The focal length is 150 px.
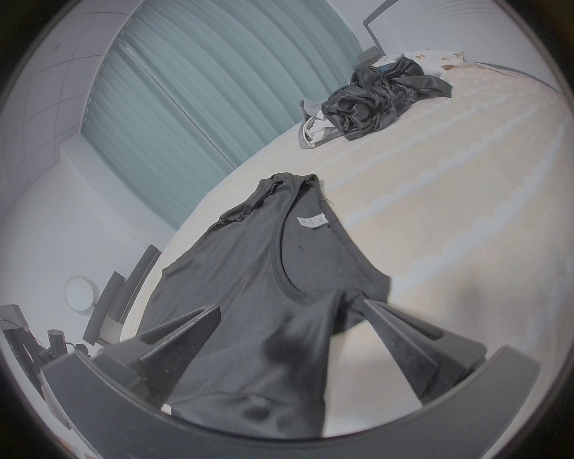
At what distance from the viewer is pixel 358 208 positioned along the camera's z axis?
0.149 meters

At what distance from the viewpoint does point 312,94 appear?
3.593ft

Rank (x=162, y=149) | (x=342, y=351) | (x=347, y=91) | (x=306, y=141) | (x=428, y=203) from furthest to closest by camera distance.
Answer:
(x=162, y=149) > (x=306, y=141) > (x=347, y=91) > (x=428, y=203) > (x=342, y=351)

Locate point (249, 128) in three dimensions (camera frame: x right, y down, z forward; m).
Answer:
(-0.361, -0.981, 1.320)

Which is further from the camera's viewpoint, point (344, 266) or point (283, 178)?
point (283, 178)

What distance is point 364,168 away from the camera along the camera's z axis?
18.5 cm

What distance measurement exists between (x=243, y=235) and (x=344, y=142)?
10.42 inches

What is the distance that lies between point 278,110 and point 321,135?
4.082 feet

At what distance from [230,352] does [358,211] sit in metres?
0.186

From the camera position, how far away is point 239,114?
1225mm

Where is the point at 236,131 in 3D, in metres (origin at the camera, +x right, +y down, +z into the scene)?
(-0.495, -0.968, 1.340)

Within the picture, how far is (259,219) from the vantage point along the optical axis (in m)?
0.257

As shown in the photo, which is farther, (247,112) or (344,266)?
(247,112)

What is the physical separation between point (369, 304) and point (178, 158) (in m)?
2.121

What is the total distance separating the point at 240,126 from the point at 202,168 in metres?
0.662

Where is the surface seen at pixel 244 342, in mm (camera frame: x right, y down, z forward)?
(-38, 103, 120)

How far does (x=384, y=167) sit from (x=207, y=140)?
5.792 feet

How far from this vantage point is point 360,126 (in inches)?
9.10

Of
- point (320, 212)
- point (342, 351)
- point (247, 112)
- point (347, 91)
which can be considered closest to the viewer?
point (342, 351)

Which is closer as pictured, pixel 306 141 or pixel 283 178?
pixel 283 178

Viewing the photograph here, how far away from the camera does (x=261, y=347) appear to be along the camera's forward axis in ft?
0.353

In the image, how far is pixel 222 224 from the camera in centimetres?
35.3

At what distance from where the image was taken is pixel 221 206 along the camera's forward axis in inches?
21.30
